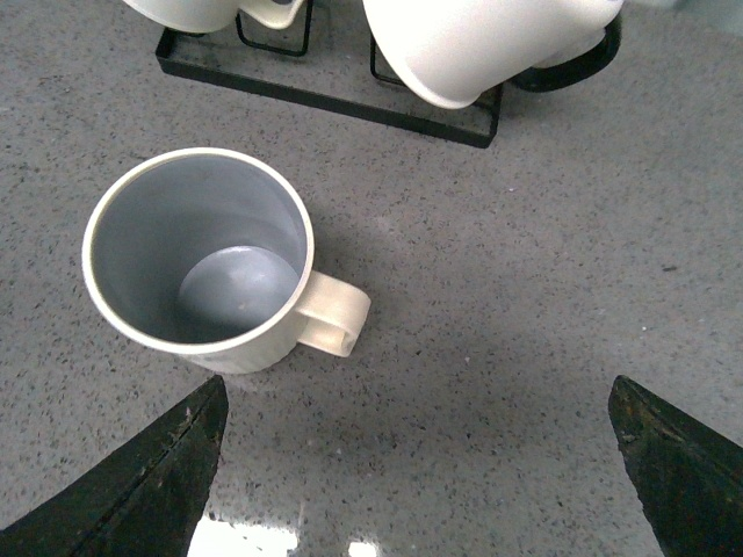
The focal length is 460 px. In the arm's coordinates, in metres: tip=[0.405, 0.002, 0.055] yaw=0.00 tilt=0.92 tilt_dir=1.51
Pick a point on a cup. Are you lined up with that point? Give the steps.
Cup: pixel (203, 259)
Going straight down, the gripper lands at: (358, 439)
Offset right in the picture ≈ -0.093 m
Offset up in the picture ≈ 0.097 m
Picture right, in the arm's axes = (cos(yaw), sin(yaw)) = (cos(0.00), sin(0.00)) = (1.000, 0.000)
Picture up, in the arm's axes = (-sin(yaw), cos(yaw)) = (0.000, 1.000)
Move = offset right · picture right + offset up · picture up = -0.093 · (1.000, 0.000) + 0.097 · (0.000, 1.000) = (-0.093, 0.097) m
Goal = tip + move = (0.405, 0.002) + (-0.093, 0.097) = (0.312, 0.099) m
Distance to move = √((-0.093)² + 0.097²) = 0.134 m
Lined up (within 0.02 m)? 0.134 ≥ 0.02, so no
